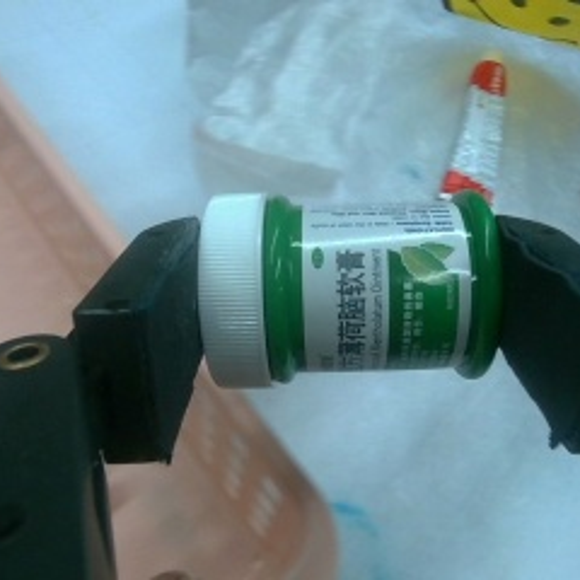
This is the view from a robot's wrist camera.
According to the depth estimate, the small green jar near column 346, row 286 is 87 mm from the camera.
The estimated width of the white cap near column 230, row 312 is 11 mm.
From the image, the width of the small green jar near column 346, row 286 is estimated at 29 mm.
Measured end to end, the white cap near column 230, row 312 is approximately 33 mm.
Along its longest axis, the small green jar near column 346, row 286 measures 51 mm.
